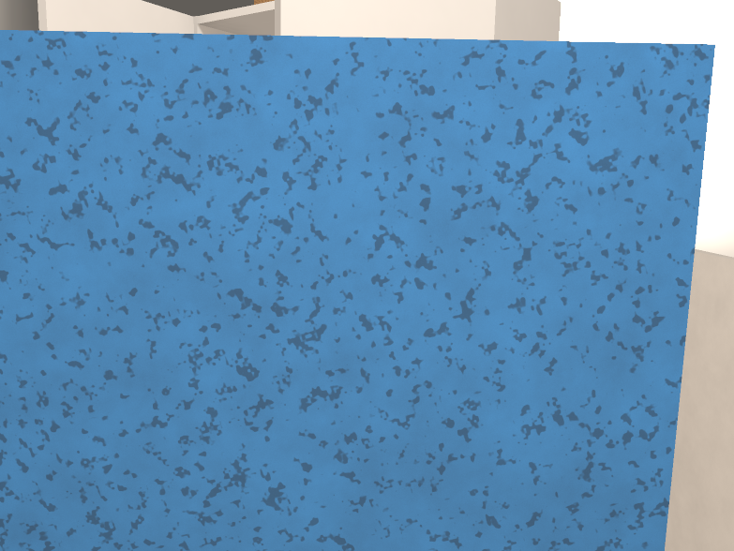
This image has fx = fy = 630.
1. By how much does the camera's distance to pixel (44, 29) exceed its distance to pixel (504, 305)? Use a full sentence.
Compared with pixel (504, 305), pixel (44, 29) is farther from the lens by 189 mm.
2. Distance from pixel (504, 305) to pixel (266, 22)? Use a full sentence.
Measured point to point, pixel (266, 22) and pixel (504, 305) are 552 mm apart.
3. Give me the depth of pixel (90, 497). Use a full sentence.
Along the camera's viewing axis, pixel (90, 497) is 509 mm out.
4. Could you estimate how far pixel (695, 53) is from the camera? Use a full sentence.
The distance from the camera to pixel (695, 53) is 454 mm.
5. Looking at this photo, is pixel (266, 22) farther from the camera than pixel (387, 7)?
Yep.
6. Can you tell how far pixel (410, 26) is from the camera? Use a full sentence.
The range from the camera to pixel (410, 26) is 552 mm.
